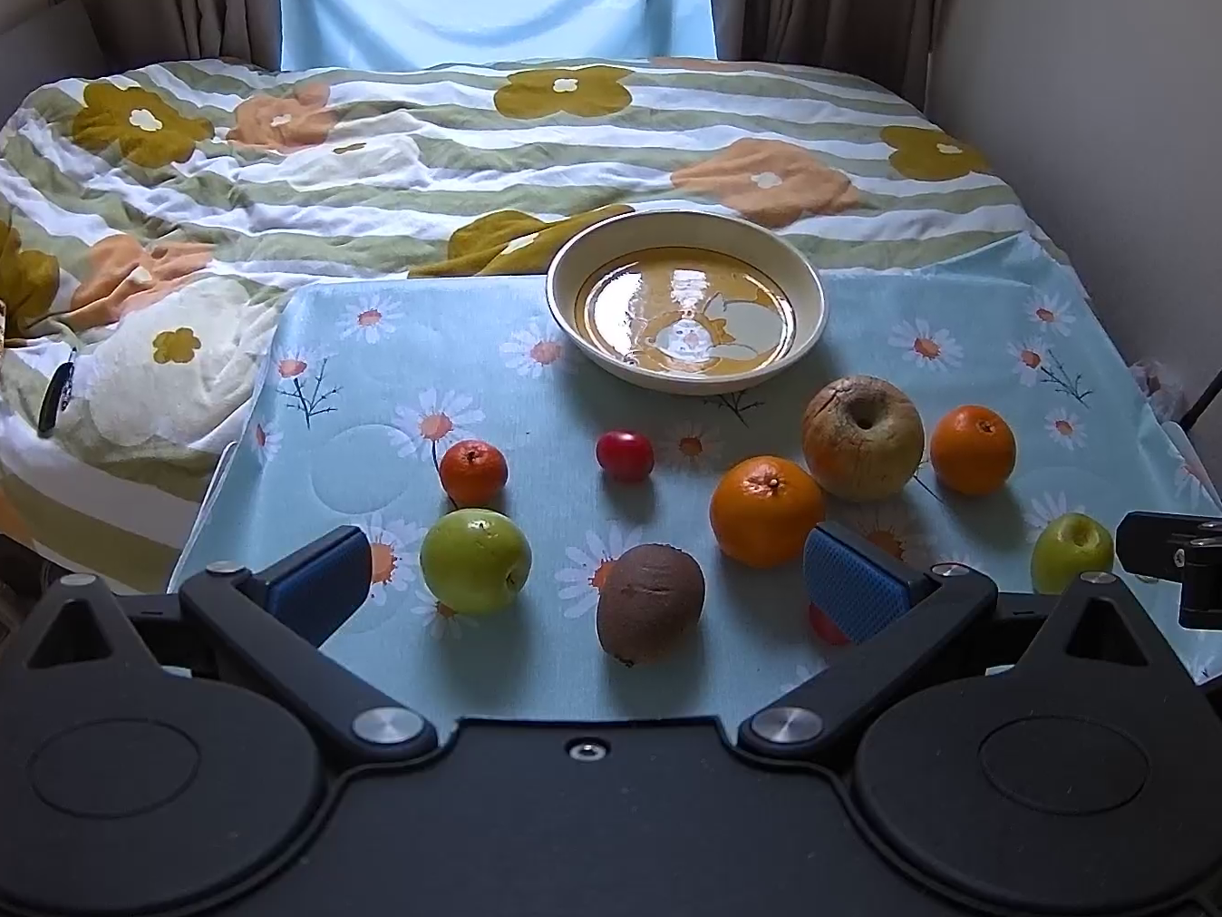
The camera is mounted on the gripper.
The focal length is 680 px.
- Imagine showing someone this image flipped left-to-right; which object would they see farther left, the big yellowish apple at (860, 437) or the brown kiwi? Answer in JSON.
- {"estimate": "the big yellowish apple"}
- Which edge of the photo, right or left, is the light blue daisy-print cloth at (382, 403) farther from? Answer in JSON.
- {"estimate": "right"}
- In a swap of the brown kiwi and the big yellowish apple at (860, 437), is the brown kiwi's trip across the image toward the left or right? Answer in JSON.
- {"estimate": "right"}
